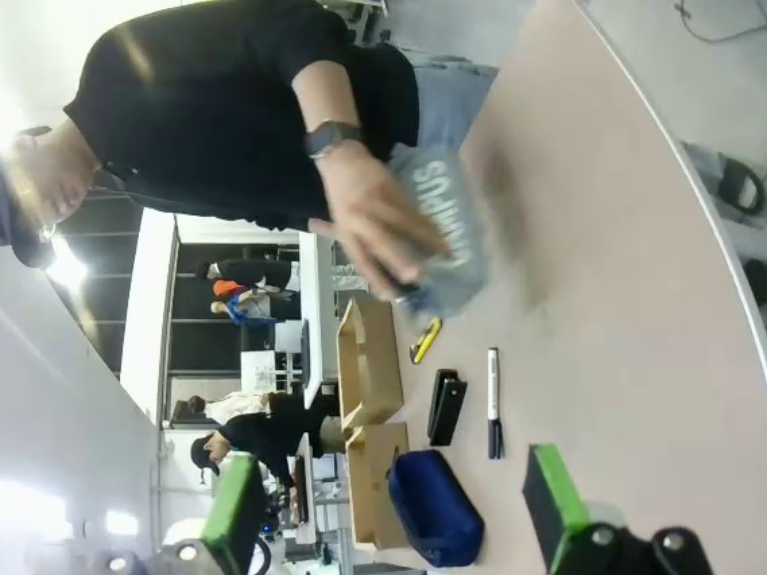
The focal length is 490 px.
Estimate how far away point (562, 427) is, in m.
0.451
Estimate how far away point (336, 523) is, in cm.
276.2
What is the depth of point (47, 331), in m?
2.592
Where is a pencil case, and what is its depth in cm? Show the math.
Pixel: (436, 505)
Endpoints: (403, 530), (465, 491)
Apparent span = √((465 − 403)² + (530 − 491)²) = 73 px
Actual span ≈ 10.3 cm
Depth = focal length × actual span / apparent span = 490 × 10.3 / 73 = 69.1 cm
